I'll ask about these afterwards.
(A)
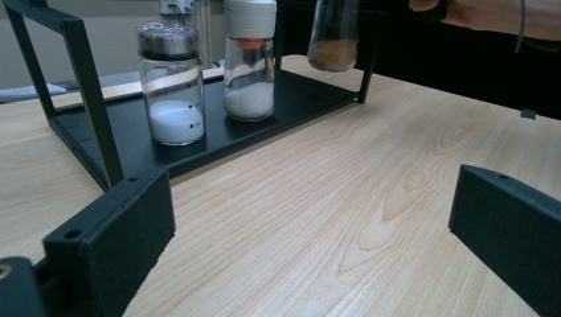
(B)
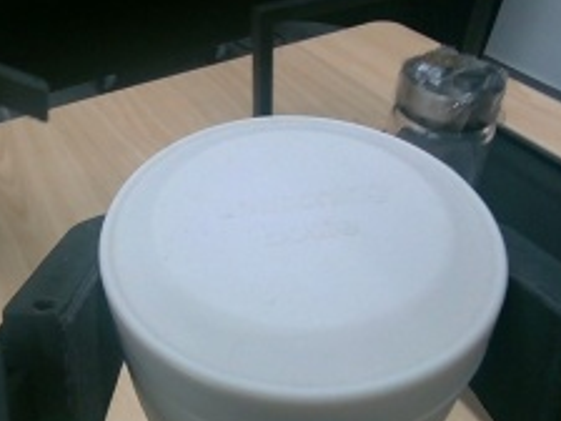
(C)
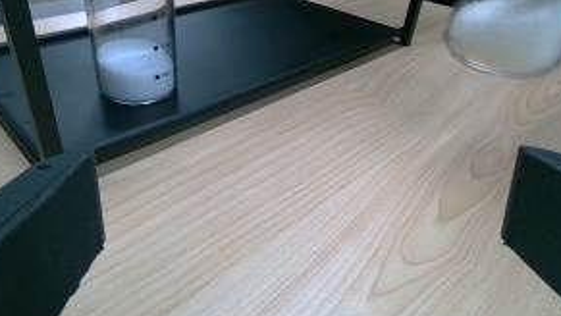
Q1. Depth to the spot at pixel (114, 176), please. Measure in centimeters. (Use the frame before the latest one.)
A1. 47 cm.

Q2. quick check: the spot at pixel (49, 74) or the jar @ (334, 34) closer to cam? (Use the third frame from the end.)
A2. The jar @ (334, 34).

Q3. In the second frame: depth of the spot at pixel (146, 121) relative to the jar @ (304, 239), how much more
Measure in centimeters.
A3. 47 cm.

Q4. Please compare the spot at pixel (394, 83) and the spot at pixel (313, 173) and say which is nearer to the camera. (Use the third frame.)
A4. The spot at pixel (313, 173).

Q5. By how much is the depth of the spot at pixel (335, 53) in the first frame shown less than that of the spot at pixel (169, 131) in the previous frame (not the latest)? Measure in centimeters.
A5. 13 cm.

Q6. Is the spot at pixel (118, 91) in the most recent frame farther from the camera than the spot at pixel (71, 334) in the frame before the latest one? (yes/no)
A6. Yes.

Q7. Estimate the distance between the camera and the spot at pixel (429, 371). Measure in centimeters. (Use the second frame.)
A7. 6 cm.

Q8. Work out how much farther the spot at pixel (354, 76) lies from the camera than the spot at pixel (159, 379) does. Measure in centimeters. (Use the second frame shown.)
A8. 57 cm.

